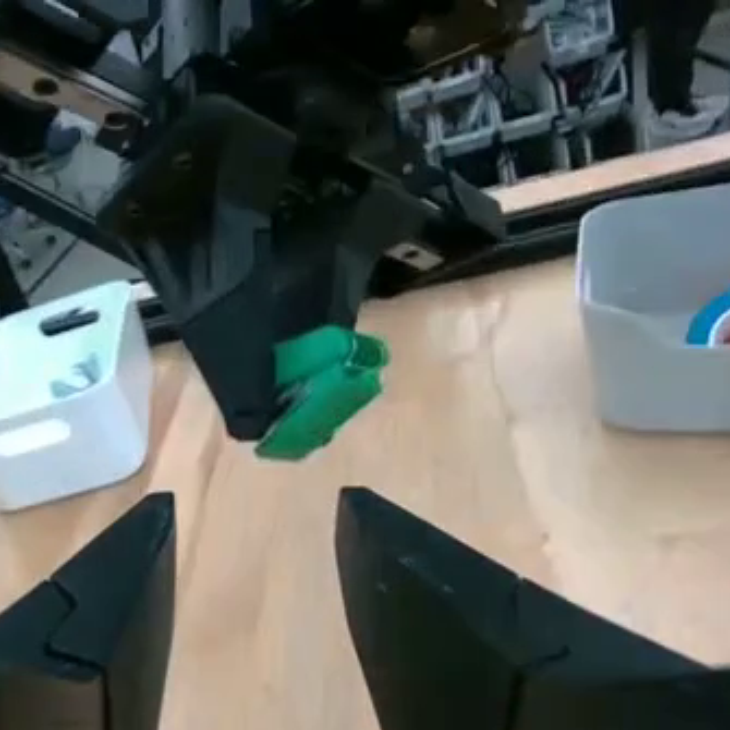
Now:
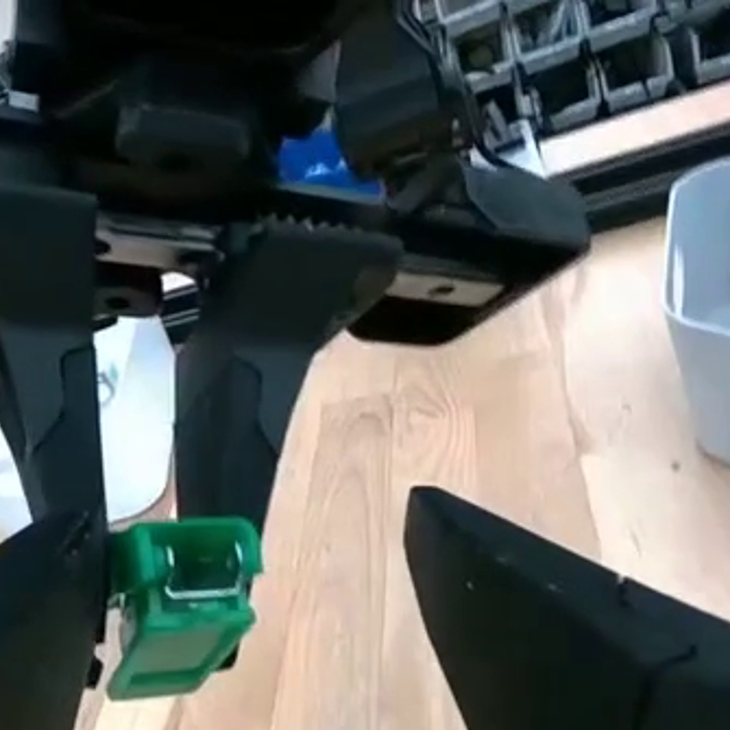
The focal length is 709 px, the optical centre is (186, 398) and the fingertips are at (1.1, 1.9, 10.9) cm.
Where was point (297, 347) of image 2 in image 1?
[366, 260]
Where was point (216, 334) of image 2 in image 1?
[316, 246]
